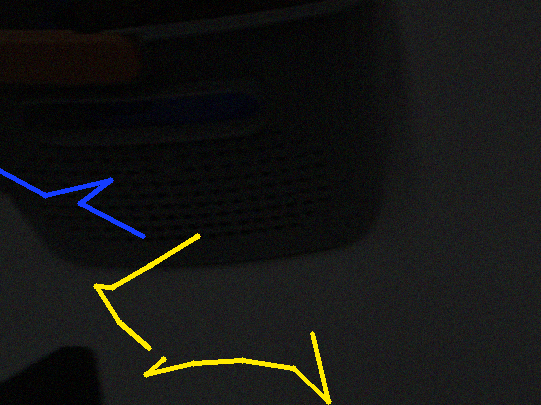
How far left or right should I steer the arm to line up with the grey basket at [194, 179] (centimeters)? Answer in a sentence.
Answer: It comes to 9.3cm left.
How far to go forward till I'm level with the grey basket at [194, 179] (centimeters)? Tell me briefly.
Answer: About 25.4cm along the axis.
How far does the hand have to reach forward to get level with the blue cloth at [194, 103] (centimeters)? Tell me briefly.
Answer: 23.1cm ahead.
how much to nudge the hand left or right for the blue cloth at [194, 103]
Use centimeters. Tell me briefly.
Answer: 8.3cm left, approximately.
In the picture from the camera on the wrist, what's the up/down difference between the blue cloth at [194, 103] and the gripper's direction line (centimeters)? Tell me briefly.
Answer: Approximately 0.8cm up.
